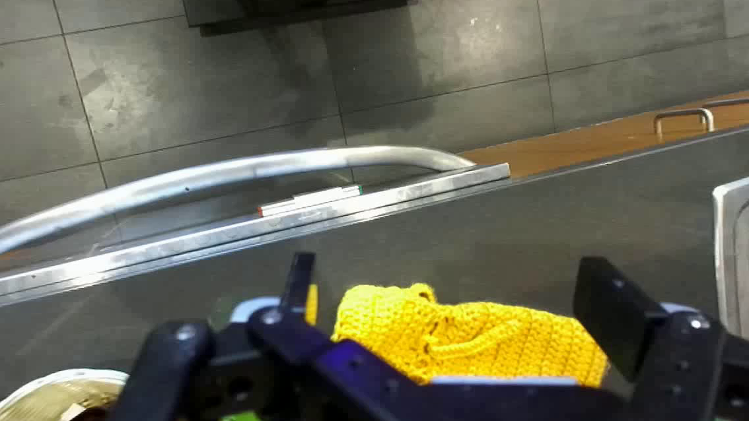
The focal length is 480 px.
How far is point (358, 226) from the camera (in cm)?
43.2
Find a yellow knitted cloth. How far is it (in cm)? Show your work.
Position in the image: (497, 357)
Edge pixels: (337, 313), (604, 373)
Size in pixels = sqrt((604 - 337)^2 + (373 - 313)^2) = 274 px
Real size ≈ 25.0 cm
Depth = focal length * real size / size in pixels = 480 * 25.0 / 274 = 43.8 cm
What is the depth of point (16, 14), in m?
1.10
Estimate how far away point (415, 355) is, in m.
0.43
